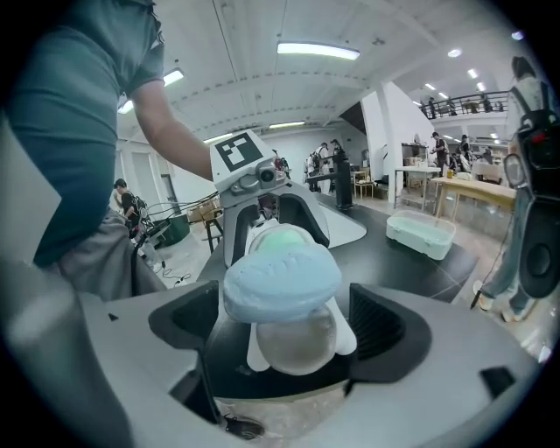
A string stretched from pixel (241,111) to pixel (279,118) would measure 1.33 metres.
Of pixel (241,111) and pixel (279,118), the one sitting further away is pixel (279,118).
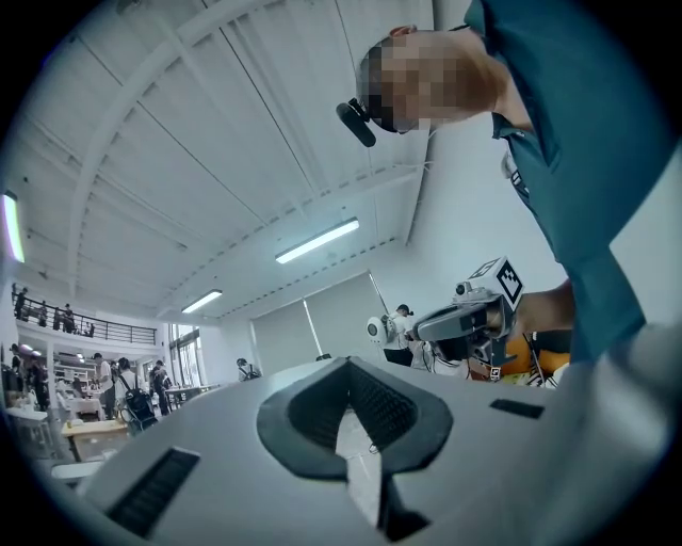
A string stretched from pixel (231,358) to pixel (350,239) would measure 4.40 metres.
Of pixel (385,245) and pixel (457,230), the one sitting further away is pixel (385,245).
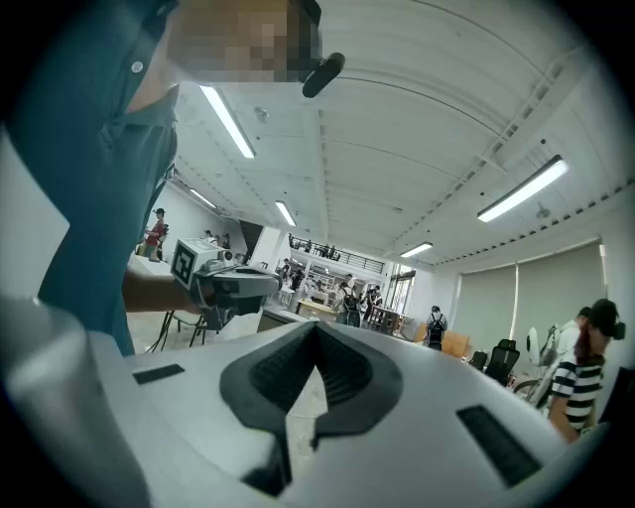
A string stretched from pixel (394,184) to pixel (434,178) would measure 0.54 metres.
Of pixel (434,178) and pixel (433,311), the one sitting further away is pixel (433,311).
